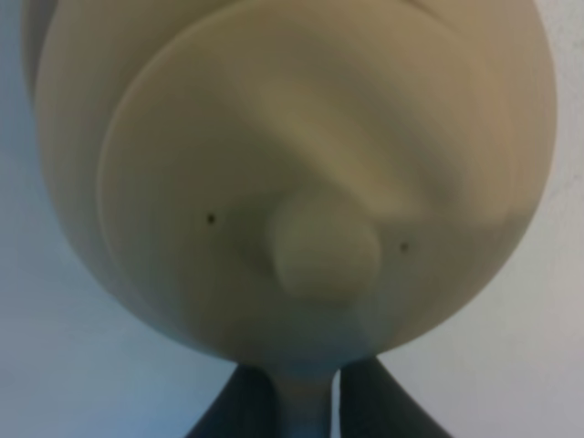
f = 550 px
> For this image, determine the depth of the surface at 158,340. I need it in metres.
0.189 m
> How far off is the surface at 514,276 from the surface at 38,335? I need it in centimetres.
15.9 cm
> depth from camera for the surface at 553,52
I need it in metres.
0.143 m
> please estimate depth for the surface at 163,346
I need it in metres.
0.191 m
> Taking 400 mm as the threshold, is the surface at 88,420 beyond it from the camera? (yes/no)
no
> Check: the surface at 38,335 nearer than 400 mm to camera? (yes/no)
yes
